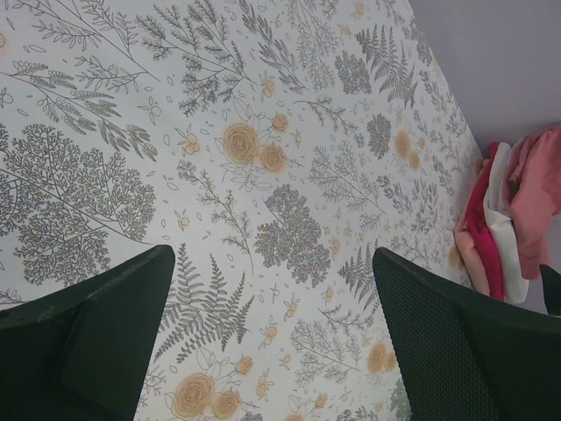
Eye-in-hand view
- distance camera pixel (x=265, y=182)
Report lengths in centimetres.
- About 35.1 cm from the camera.
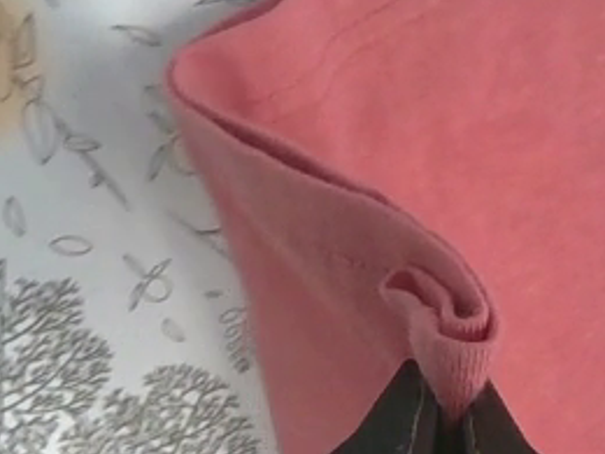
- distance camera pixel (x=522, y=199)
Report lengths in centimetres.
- About 22.4 cm from the camera.
